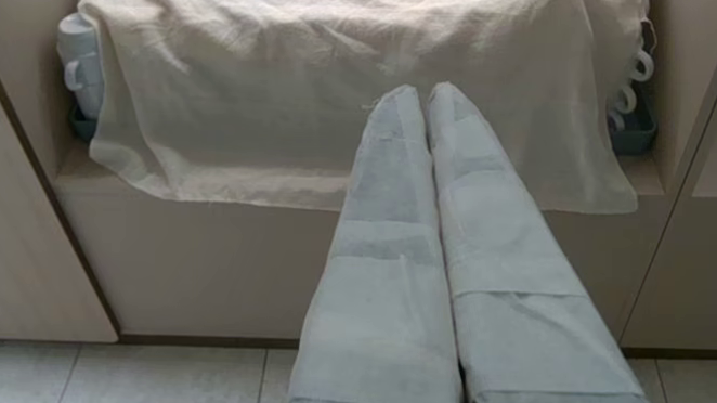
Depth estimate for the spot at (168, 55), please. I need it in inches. Maybe 35.3 inches.
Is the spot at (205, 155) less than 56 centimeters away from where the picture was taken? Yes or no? No
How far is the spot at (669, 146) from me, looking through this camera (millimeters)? Close to 880 millimeters.
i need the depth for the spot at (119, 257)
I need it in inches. Its depth is about 41.4 inches.
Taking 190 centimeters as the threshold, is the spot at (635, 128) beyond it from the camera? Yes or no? No
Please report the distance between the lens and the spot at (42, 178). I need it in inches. Around 36.3 inches.
